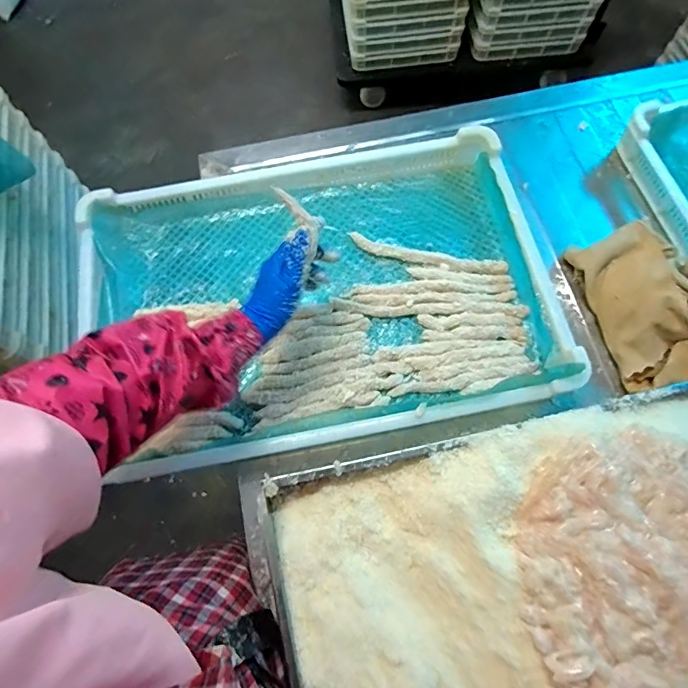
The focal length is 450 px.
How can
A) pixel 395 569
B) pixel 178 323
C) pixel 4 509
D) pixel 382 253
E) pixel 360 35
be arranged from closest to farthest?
1. pixel 4 509
2. pixel 178 323
3. pixel 395 569
4. pixel 382 253
5. pixel 360 35

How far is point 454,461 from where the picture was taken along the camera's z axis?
1.499 ft

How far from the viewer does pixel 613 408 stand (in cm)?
47.1

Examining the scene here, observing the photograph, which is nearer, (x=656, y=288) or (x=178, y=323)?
(x=178, y=323)

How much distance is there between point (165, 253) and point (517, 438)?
523mm

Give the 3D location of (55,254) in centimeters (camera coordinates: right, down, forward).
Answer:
(-62.9, -19.5, 97.6)

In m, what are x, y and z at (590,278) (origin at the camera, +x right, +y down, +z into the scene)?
(0.323, -0.086, 0.588)

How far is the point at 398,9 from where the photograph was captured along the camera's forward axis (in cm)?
150.9

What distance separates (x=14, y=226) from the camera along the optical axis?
2.867 feet

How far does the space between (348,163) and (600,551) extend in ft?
1.834

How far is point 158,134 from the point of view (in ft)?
6.461

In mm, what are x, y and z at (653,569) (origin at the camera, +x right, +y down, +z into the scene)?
(263, 192, 381)

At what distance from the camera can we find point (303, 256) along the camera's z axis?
447 mm

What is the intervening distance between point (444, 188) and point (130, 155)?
1764 millimetres

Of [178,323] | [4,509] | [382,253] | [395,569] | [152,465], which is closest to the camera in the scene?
[4,509]

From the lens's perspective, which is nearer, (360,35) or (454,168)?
(454,168)

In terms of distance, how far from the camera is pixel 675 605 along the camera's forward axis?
37.4 centimetres

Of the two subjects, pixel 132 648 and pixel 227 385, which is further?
pixel 227 385

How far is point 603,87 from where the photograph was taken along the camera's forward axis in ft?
2.457

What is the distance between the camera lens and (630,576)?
390 millimetres

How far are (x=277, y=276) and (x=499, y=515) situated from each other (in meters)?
0.321

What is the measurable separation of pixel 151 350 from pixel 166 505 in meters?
1.093

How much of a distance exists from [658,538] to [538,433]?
13.0 cm
